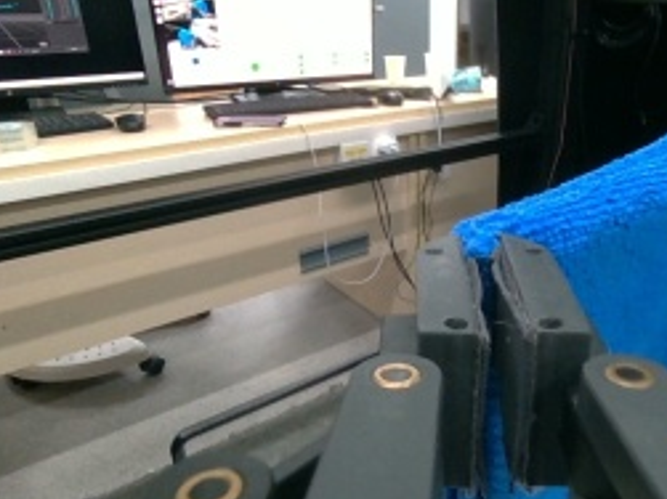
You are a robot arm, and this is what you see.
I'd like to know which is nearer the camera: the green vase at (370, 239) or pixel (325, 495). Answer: can't see any green vase
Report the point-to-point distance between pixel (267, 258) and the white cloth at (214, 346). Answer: no white cloth in this image
